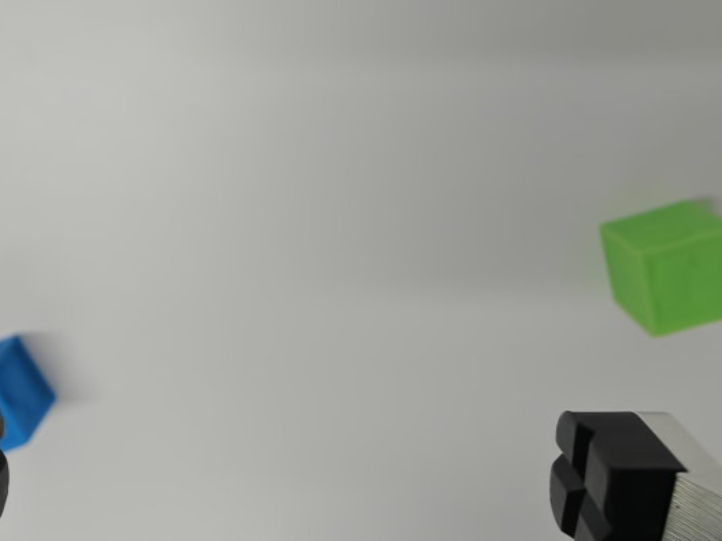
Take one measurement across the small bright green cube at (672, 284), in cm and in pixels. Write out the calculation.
True size ≈ 7.2 cm
Opposite edges: (656, 209), (682, 330)
Apparent size = √((682 - 656)² + (330 - 209)²) = 124 px
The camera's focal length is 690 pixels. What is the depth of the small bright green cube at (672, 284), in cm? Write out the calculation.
Distance from the camera = focal length × true size / apparent size = 690 × 7.2 / 124 = 40.1 cm
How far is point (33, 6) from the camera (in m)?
0.39
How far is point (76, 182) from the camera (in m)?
0.42
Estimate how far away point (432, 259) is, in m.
0.43
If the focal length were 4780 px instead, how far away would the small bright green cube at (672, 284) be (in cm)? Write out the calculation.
Distance from the camera = focal length × true size / apparent size = 4780 × 7.2 / 124 = 277.5 cm
